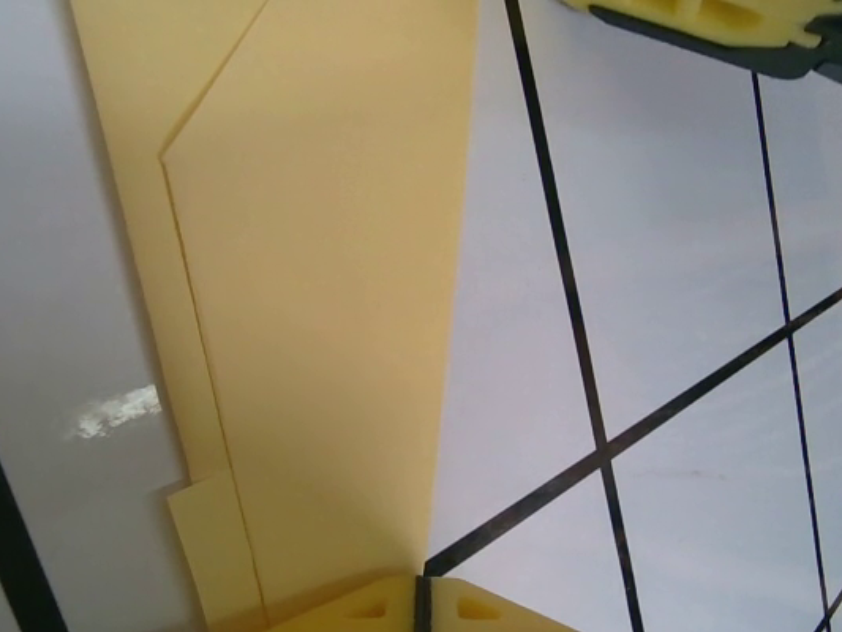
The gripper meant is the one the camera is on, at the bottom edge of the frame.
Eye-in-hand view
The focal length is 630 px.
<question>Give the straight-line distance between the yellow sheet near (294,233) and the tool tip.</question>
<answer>About 5.8 centimeters</answer>
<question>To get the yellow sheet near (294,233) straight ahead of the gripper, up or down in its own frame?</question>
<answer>Up</answer>
